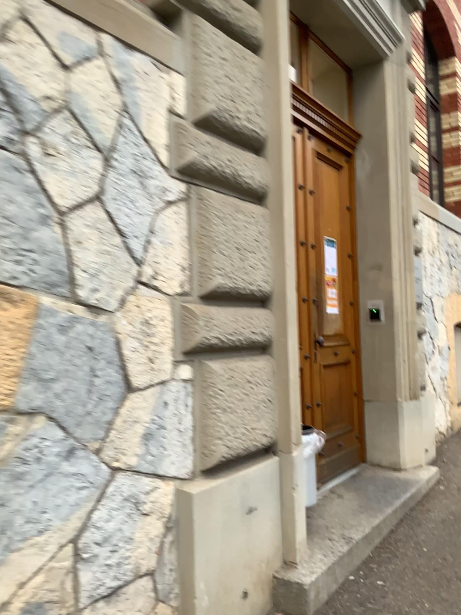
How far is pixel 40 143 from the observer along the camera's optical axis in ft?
5.70

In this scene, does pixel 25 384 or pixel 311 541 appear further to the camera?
pixel 311 541

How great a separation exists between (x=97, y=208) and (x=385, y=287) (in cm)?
302

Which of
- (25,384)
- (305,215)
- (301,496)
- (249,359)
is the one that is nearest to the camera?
(25,384)

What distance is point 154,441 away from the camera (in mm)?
2093

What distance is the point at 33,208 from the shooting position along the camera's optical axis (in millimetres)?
1703

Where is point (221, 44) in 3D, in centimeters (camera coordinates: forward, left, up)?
(251, 4, 126)

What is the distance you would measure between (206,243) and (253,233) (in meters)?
0.32

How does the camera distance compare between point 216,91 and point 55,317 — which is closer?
point 55,317

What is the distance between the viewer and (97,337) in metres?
1.90

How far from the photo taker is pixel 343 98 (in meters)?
4.52

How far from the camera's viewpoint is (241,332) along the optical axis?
8.17ft

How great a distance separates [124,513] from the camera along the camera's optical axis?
6.32 feet

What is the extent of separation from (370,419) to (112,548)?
2923 mm

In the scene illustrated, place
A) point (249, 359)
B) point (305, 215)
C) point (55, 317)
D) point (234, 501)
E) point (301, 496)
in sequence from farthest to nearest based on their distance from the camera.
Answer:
point (305, 215) > point (301, 496) > point (249, 359) > point (234, 501) > point (55, 317)

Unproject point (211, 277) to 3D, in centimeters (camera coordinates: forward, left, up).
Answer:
(235, 8, 13)

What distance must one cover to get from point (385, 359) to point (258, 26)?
107 inches

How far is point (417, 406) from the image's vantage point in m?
4.75

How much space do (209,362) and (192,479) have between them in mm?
497

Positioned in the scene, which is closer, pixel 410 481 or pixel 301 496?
pixel 301 496

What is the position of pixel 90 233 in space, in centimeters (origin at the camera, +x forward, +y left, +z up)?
(189, 51, 27)

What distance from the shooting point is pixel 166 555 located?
2101mm

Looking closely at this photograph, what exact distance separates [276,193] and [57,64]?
4.26ft
